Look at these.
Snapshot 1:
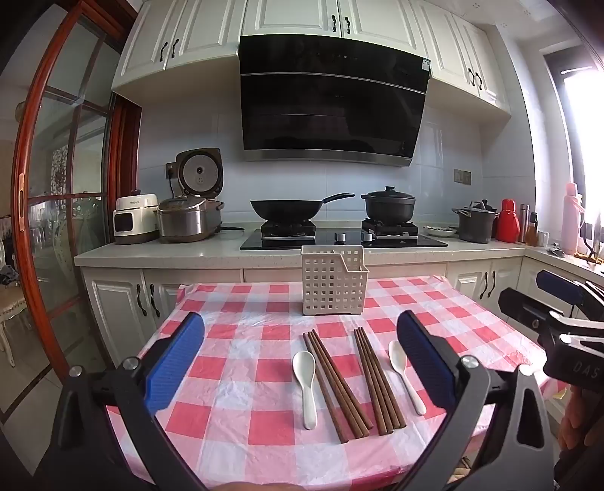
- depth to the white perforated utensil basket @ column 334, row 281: 49.5 cm
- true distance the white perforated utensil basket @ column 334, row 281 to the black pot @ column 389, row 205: 55.5 cm
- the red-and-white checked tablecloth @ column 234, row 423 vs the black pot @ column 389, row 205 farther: the black pot
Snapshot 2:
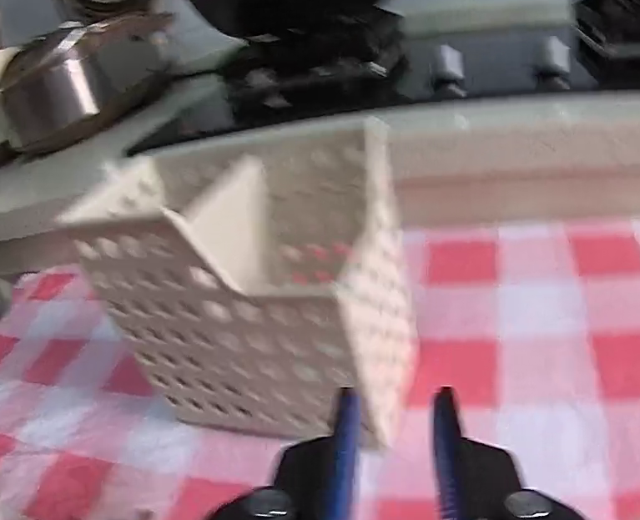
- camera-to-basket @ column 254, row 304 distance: 21.6 cm
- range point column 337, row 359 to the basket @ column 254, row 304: 4.2 cm
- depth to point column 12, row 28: 107.1 cm
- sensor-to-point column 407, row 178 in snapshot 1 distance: 125.7 cm
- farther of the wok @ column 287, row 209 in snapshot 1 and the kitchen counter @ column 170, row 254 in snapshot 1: the wok
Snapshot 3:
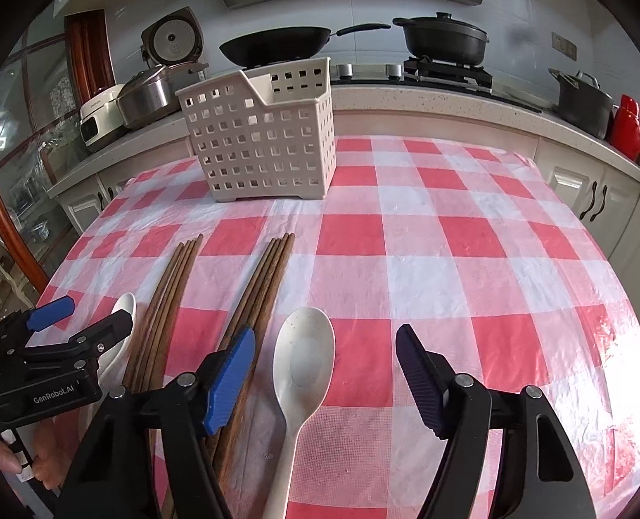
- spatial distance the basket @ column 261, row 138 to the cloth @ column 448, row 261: 20.0 cm
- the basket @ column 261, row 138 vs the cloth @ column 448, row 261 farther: the basket
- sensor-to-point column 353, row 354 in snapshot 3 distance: 14.1 cm
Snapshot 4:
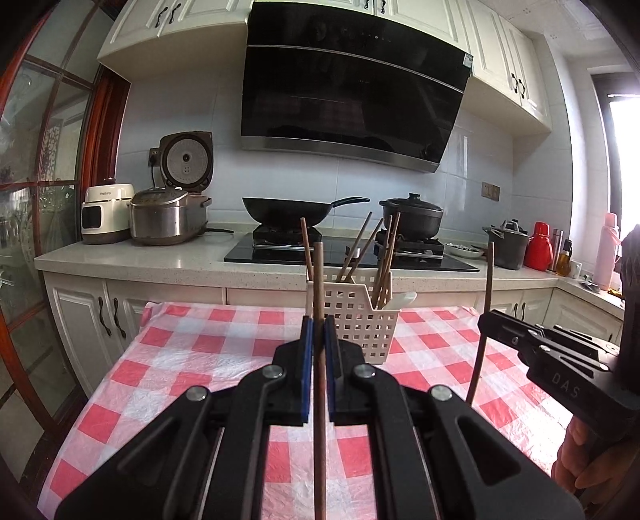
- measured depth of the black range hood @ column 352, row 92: 77.5 cm
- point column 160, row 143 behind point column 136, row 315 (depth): 25.4 cm
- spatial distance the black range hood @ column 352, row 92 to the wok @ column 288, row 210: 54.8 cm
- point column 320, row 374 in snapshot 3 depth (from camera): 12.6 cm
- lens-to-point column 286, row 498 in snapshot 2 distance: 7.8 cm
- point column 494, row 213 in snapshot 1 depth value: 82.7 cm
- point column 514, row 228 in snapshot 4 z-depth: 82.6 cm
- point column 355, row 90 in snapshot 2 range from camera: 52.4 cm
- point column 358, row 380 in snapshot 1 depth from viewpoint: 30.8 cm
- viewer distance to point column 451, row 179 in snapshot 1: 127.4 cm
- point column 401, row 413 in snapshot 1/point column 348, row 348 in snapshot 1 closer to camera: point column 401, row 413 in snapshot 1
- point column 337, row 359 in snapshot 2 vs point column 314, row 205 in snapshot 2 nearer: point column 337, row 359 in snapshot 2
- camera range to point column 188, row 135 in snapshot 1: 110.9 cm
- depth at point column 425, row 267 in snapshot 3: 18.2 cm
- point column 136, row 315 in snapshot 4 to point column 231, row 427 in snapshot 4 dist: 68.7 cm
